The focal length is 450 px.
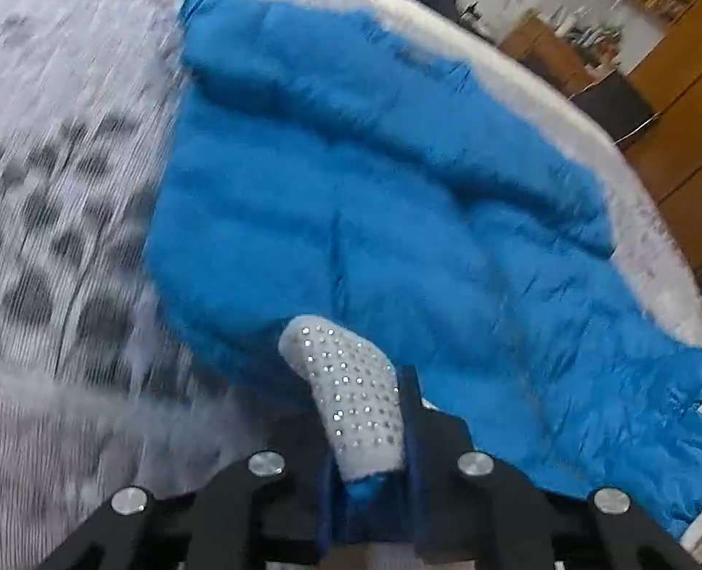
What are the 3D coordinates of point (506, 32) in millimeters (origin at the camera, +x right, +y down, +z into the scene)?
(1111, -1829, 2728)

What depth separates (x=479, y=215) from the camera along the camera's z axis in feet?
1.118

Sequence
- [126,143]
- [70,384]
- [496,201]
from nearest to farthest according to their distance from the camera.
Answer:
[70,384] < [126,143] < [496,201]

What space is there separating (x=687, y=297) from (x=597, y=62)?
2.474 m

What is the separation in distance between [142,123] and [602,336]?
0.370 meters

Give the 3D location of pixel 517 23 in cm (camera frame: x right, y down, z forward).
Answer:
(118.2, -188.7, 266.2)

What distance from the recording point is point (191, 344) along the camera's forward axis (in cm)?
18.0

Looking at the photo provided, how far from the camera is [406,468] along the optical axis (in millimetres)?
83

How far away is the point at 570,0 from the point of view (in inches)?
97.47

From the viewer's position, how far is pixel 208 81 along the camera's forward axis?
24.6 centimetres

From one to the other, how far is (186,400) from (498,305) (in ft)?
0.649

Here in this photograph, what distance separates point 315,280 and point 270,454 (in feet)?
0.470

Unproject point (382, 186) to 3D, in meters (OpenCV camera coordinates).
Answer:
(0.020, -0.065, 0.289)

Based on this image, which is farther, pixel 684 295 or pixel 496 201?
pixel 684 295

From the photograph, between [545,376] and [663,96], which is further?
[663,96]

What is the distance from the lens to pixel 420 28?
2.043 feet

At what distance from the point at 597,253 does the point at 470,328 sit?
0.264 metres

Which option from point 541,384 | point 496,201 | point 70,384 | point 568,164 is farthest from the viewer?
point 568,164

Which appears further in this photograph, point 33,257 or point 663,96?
point 663,96

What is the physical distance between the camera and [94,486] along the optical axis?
141mm

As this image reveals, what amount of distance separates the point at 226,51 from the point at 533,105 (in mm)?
626

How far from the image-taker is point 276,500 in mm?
72

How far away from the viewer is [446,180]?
1.072ft
